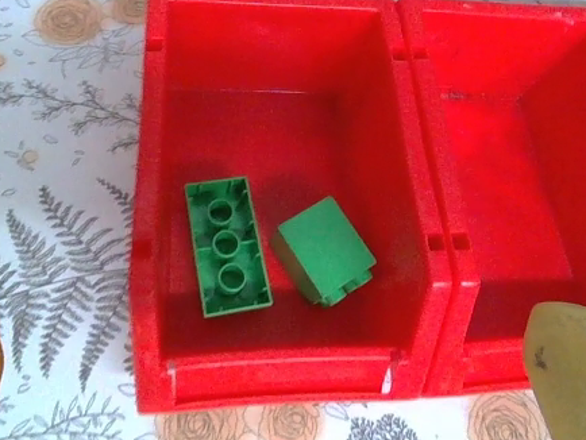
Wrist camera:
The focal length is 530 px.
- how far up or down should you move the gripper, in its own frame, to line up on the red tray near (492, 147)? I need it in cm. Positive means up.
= -6.9
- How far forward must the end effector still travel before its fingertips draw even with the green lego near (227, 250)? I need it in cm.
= 13.8
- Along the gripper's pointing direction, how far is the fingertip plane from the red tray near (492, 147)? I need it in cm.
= 21.4
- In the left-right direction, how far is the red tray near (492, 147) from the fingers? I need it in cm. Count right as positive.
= 14.2
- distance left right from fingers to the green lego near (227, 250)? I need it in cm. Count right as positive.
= -1.4
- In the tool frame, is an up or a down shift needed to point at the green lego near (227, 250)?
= down
